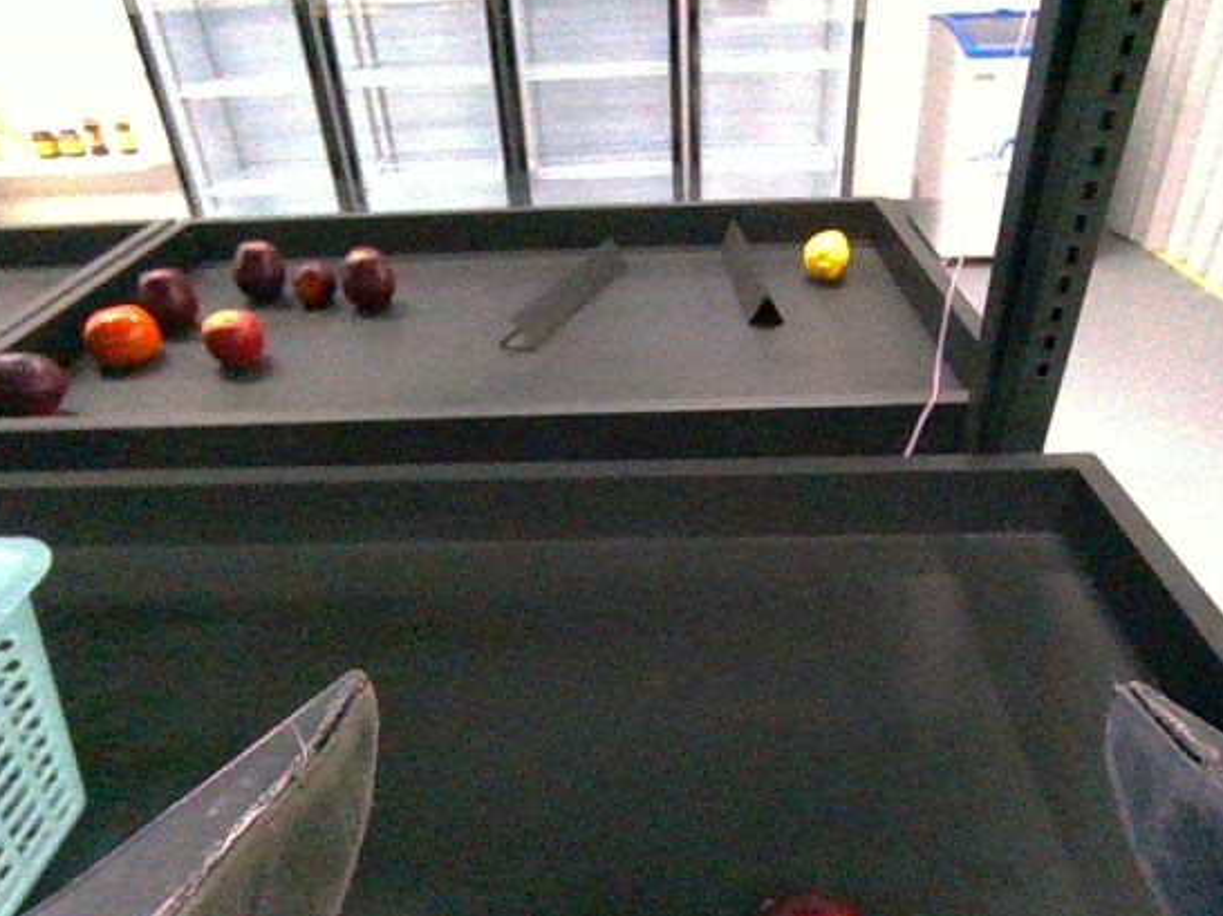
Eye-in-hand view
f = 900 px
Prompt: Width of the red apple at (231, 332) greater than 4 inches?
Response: no

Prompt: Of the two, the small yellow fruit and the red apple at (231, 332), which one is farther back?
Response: the small yellow fruit

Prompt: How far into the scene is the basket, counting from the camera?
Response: 20 inches

